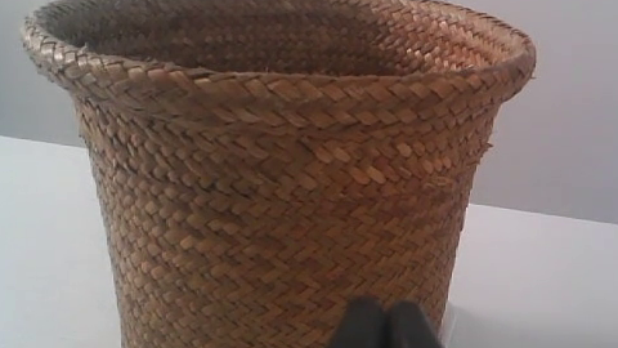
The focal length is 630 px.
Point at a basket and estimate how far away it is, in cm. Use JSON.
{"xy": [287, 139], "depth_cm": 24.6}
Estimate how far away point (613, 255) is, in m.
0.624
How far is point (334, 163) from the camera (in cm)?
25.5
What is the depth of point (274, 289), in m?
0.289
